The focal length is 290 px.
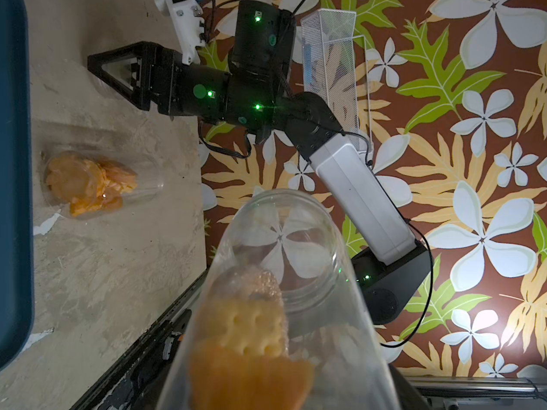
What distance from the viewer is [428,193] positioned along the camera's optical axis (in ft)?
2.34

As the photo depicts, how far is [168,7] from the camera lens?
1.099 feet

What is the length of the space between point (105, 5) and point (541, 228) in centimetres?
97.1

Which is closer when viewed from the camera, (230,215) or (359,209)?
(359,209)

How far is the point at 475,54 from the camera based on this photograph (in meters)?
0.68

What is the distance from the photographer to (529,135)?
67.8cm

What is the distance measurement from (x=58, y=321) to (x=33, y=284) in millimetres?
65

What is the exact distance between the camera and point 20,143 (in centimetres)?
25.8

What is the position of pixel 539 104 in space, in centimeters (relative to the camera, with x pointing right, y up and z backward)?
(62.4, 21.8, -67.1)

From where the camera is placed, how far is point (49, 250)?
0.29 m

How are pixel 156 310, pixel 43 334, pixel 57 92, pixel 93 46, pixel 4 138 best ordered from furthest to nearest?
1. pixel 156 310
2. pixel 93 46
3. pixel 57 92
4. pixel 43 334
5. pixel 4 138

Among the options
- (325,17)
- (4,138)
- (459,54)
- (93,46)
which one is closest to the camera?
(4,138)

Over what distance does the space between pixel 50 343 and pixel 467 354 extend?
89.7 cm

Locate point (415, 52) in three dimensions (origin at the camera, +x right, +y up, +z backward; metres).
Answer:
(0.339, 0.337, -0.694)

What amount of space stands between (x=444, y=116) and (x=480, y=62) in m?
0.14

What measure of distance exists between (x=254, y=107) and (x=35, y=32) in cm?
21.7

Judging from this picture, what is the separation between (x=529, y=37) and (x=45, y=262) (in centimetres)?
98.1

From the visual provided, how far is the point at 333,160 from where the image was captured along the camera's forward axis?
356 mm

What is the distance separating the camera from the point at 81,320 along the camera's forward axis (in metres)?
0.33

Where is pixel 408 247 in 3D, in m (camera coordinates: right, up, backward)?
(0.180, -0.053, -0.379)

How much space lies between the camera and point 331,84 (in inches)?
28.42

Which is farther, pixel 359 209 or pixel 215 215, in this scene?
pixel 215 215

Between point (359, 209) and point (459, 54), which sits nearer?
point (359, 209)
